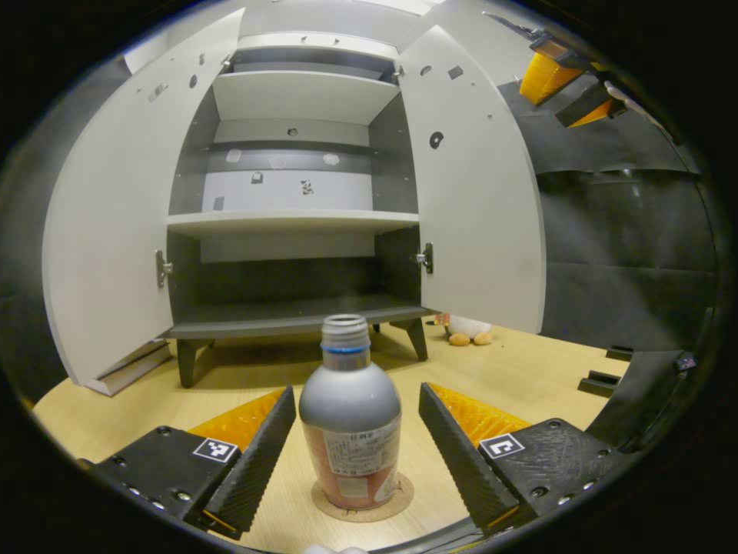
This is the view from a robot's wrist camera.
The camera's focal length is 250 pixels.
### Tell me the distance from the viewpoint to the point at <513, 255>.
0.268 m

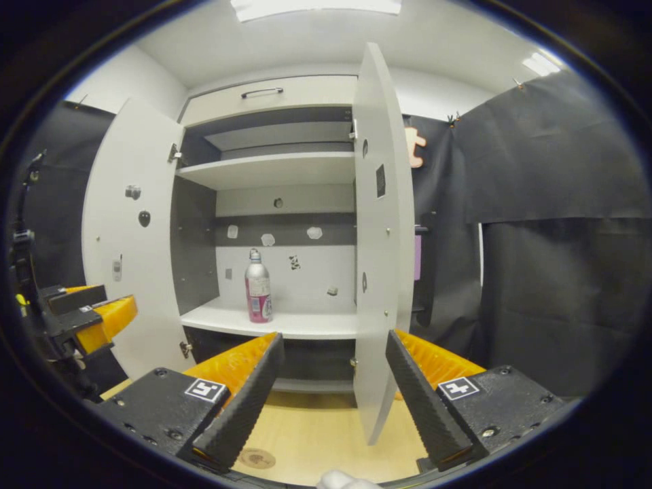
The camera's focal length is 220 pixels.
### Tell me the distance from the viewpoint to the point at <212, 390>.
0.061 m

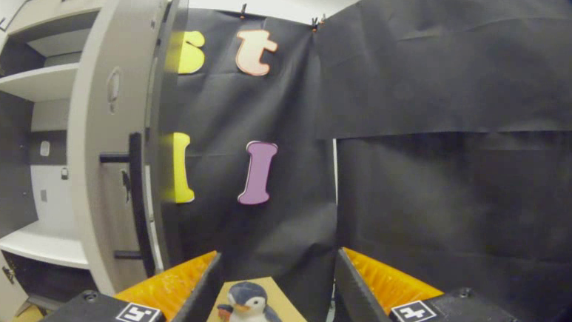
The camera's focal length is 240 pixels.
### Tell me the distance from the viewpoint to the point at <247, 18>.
0.980 m

